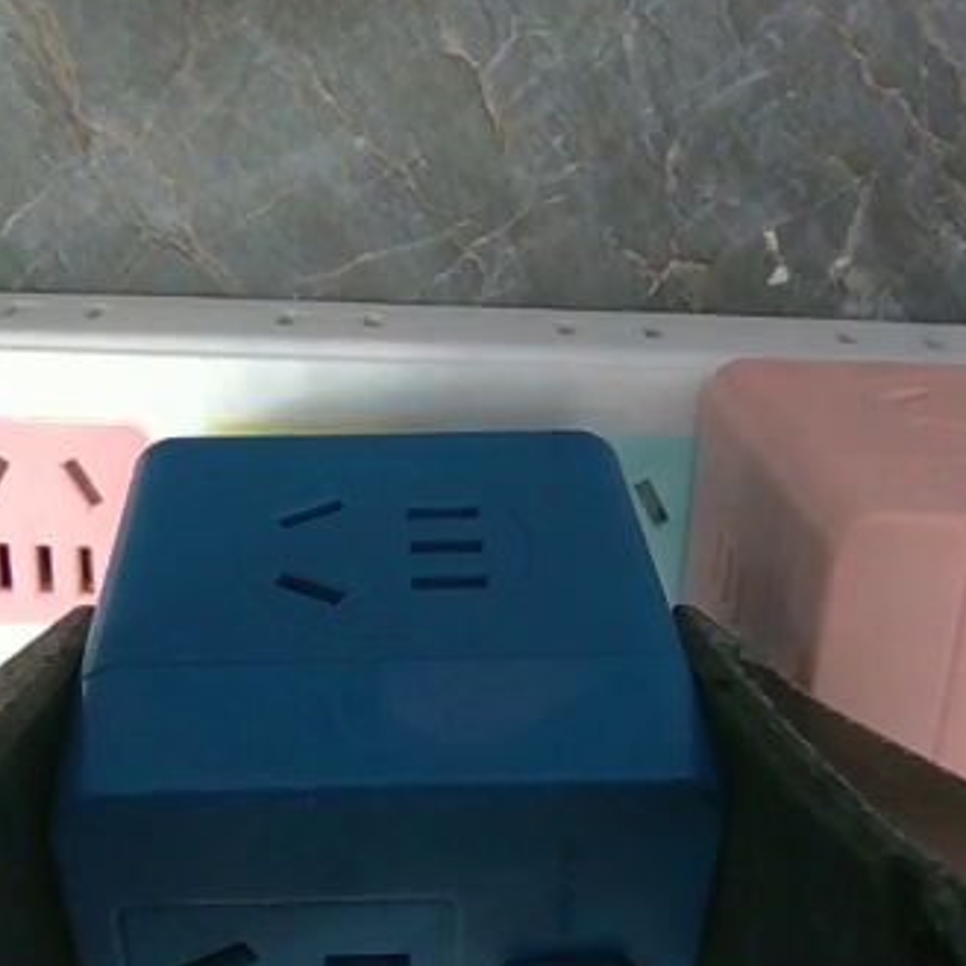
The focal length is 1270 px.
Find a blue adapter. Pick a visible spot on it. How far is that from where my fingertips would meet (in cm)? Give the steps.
Where the fingertips would meet: pixel (391, 632), depth ≈ 15.0 cm
Blue adapter: pixel (389, 791), depth ≈ 10.6 cm
Forward = object depth − fingertip depth = 10.6 − 15.0 = -4.4 cm
Right of the fingertips ≈ 0.0 cm
Down from the fingertips ≈ 0.9 cm
Straight-line distance = √(forward² + right² + down²) = √((-4.4)² + 0.0² + 0.9²) = 4.5 cm
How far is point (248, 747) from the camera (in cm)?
10.9
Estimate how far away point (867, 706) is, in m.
0.129
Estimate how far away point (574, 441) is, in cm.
15.1
